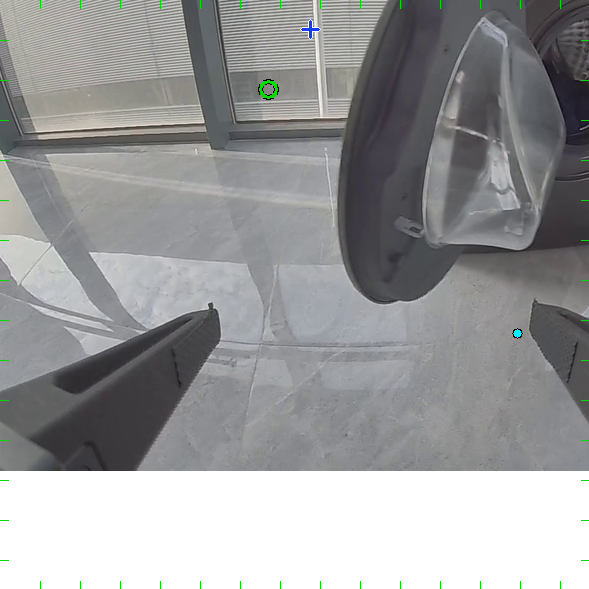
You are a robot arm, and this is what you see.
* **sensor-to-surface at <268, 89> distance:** 133.0 cm.
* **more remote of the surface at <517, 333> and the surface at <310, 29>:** The surface at <310, 29>.
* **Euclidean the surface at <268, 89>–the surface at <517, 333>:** 124.6 cm.
